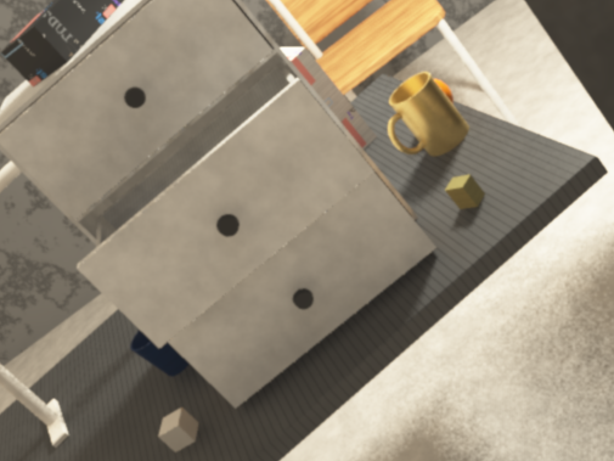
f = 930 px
Pick the nearer of the mug seen at (x=427, y=116) and the box seen at (x=66, y=24).
1. the mug 2. the box
2
I'd like the distance from the camera to the block seen at (x=465, y=191).
1. 4.1 feet 2. 7.0 feet 3. 11.8 feet
1
Distance of the cube seen at (x=179, y=429) from the lens?
1. 4.2 feet 2. 8.9 feet
1
